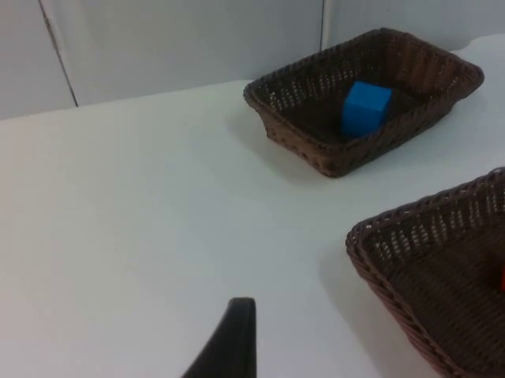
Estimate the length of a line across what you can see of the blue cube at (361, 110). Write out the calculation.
True span: about 5.4 cm
Edge pixels: (342, 106), (384, 116)
Apparent span = sqrt((384 - 342)^2 + (116 - 106)^2) = 43 px
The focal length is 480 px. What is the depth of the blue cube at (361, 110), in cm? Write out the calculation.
Depth = focal length * true span / apparent span = 480 * 5.4 / 43 = 60.3 cm
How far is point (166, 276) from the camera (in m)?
0.513
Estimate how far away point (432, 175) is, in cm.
61.2
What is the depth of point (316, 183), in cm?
60.9
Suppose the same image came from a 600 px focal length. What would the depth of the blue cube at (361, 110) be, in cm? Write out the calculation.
Depth = focal length * true span / apparent span = 600 * 5.4 / 43 = 75.3 cm
